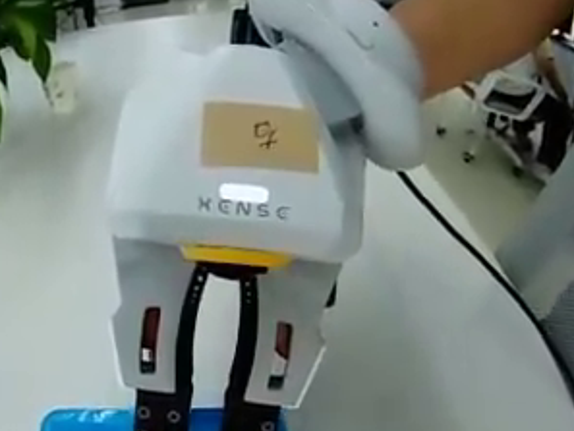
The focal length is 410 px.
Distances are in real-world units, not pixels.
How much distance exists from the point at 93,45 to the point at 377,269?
114.0 cm

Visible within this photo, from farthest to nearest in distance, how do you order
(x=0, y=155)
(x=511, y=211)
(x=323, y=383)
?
(x=511, y=211) > (x=0, y=155) > (x=323, y=383)

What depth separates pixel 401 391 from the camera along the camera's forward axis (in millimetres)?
249

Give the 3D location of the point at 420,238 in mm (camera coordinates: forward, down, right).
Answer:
(384, 19, 130)

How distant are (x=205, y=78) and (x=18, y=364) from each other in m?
0.260

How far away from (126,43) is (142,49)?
13.7 cm

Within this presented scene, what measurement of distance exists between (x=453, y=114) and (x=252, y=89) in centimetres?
304.9

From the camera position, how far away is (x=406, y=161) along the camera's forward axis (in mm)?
108

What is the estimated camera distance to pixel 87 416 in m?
0.165

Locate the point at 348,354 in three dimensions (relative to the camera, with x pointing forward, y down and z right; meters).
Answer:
(0.271, 0.094, 0.046)

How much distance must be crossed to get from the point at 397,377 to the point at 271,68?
23.2 cm

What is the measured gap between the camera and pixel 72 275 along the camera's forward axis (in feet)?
1.016

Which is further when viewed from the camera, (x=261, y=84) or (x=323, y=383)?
(x=323, y=383)

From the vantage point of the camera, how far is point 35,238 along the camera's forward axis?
0.344 meters

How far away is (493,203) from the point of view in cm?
188.0

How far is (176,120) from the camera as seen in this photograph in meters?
0.088

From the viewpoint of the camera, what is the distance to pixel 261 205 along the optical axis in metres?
0.085

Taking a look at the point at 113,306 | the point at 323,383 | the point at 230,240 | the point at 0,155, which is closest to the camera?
the point at 230,240

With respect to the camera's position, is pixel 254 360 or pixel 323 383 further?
pixel 323 383

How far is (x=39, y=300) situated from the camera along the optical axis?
0.283 m

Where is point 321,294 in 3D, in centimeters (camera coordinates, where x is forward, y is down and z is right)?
(15.4, 3.0, 1.4)

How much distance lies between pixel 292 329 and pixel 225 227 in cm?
8.1

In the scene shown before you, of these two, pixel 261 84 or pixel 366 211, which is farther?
pixel 366 211
